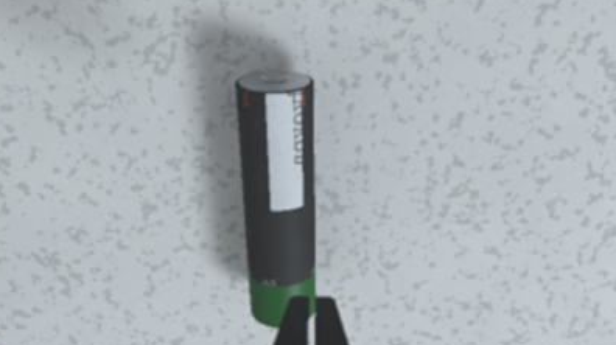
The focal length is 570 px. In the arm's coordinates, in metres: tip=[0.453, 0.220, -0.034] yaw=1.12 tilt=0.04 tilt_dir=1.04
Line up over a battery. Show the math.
Battery: at (277, 188)
Spot straight below the gripper: (307, 200)
Error right in the image ≈ -0.008 m
Error up in the image ≈ 0.005 m
Image right, in the arm's axes = (cos(yaw), sin(yaw)) = (cos(1.12), sin(1.12)) = (0.436, 0.900)
Image up, in the arm's axes = (-sin(yaw), cos(yaw)) = (-0.900, 0.436)
Move = error right × image right + error up × image up = -0.008 × (0.436, 0.900) + 0.005 × (-0.900, 0.436) = (-0.008, -0.005) m
Goal = tip + move = (0.453, 0.220) + (-0.008, -0.005) = (0.445, 0.215) m
Distance to move = √((-0.008)² + (-0.005)²) = 0.009 m
Lined up before moving (within 0.02 m)? 0.009 < 0.02, so yes
